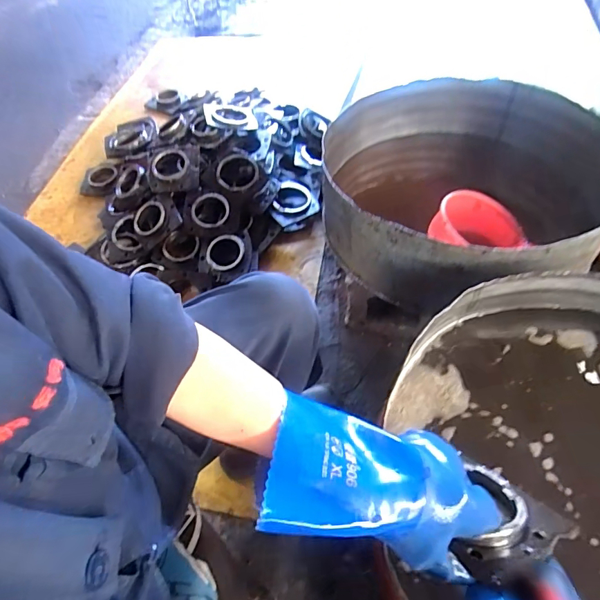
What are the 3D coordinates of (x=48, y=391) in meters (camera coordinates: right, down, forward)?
(-0.147, 0.052, 0.244)

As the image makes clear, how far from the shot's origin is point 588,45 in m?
1.684

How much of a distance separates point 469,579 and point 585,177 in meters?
0.877

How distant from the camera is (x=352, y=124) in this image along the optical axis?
3.259 feet

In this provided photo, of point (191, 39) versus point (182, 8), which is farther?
point (182, 8)

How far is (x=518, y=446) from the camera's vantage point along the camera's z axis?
591 mm

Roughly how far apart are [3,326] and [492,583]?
0.397 m

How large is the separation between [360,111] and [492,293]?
0.580m

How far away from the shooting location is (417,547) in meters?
0.354

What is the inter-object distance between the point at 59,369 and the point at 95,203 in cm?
129.9

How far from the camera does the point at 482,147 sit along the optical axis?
3.439ft

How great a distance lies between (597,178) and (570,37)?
4.072 ft

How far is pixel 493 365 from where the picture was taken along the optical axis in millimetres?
651

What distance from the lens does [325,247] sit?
1180mm

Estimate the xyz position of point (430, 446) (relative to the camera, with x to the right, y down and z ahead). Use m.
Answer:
(0.110, 0.123, 0.387)

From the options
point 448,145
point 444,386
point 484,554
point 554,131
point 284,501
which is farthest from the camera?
point 448,145

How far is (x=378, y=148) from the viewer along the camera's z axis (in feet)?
3.573

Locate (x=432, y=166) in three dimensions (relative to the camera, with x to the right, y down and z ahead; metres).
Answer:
(0.356, -0.374, 1.155)

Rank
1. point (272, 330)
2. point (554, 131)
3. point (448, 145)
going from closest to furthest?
1. point (272, 330)
2. point (554, 131)
3. point (448, 145)

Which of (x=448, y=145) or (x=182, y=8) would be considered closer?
(x=448, y=145)

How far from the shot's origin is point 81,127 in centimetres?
170.3

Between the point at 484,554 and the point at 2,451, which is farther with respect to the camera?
the point at 484,554

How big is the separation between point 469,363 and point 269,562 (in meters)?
0.485
